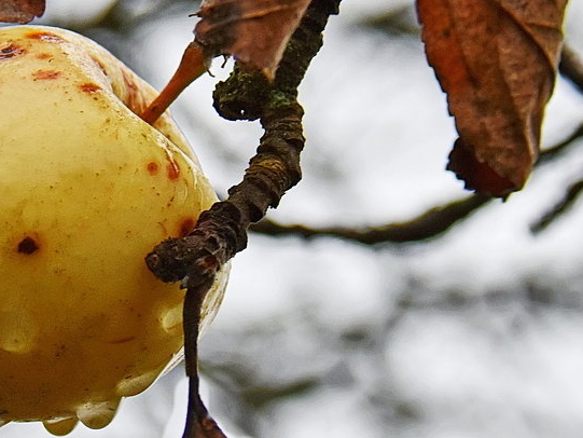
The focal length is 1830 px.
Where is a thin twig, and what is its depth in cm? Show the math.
Pixel: (384, 232)
Edge pixels: (253, 232), (489, 200)
Span in pixels = sqrt((489 - 253)^2 + (232 - 200)^2) = 238 px
Actual span ≈ 5.2 cm
Distance from the camera = focal length * actual span / span in pixels = 1830 * 5.2 / 238 = 40.0 cm
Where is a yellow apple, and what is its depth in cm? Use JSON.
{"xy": [22, 230], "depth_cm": 28.8}
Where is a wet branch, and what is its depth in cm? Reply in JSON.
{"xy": [290, 70], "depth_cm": 28.8}
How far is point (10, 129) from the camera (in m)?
0.292
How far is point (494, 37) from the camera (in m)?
0.295
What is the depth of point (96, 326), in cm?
29.2
